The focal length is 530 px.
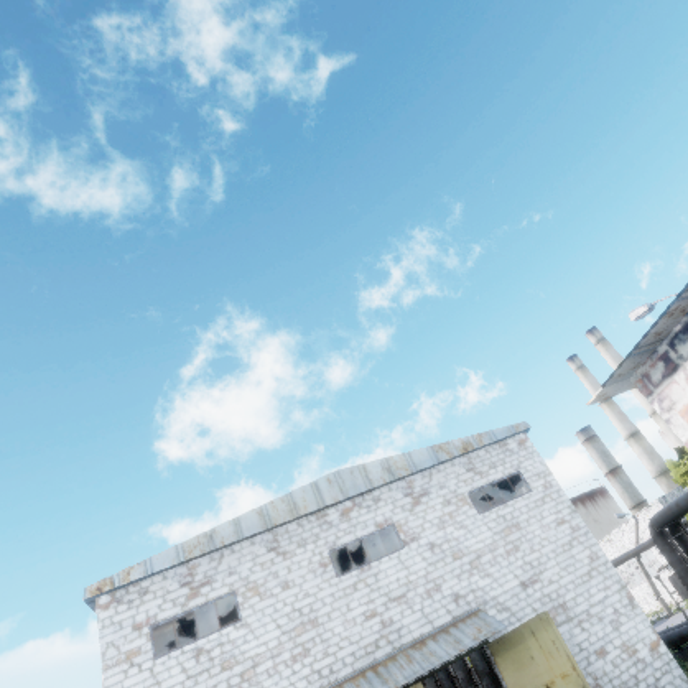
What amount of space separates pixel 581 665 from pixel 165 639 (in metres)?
18.9

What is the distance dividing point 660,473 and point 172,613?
71.4 m

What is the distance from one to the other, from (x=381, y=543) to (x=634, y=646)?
13876 mm

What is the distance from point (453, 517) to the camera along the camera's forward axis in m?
22.2

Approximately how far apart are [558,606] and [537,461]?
6013mm

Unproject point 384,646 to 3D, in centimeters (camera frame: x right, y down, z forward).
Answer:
(155, 1059, 1926)

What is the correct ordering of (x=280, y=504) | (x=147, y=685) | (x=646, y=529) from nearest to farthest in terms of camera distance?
1. (x=147, y=685)
2. (x=280, y=504)
3. (x=646, y=529)

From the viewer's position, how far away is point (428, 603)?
2018 centimetres

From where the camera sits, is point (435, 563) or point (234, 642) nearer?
point (234, 642)

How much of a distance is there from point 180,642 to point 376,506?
12.7 meters

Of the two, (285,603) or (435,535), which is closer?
(285,603)

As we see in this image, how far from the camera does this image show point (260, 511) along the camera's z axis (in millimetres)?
21472

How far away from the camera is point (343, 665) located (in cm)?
1882

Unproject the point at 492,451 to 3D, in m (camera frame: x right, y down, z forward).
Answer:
(7.01, 4.95, 24.24)

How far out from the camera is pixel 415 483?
2300 centimetres

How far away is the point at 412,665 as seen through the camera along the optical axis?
1800 cm

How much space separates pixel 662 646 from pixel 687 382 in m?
22.3

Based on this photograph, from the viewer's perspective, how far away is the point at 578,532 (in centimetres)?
2225

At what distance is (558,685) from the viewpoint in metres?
17.6

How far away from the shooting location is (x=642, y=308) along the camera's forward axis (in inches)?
647

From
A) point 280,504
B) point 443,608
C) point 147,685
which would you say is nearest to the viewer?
point 147,685

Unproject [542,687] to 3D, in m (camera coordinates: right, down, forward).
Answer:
(6.76, 11.48, 17.95)
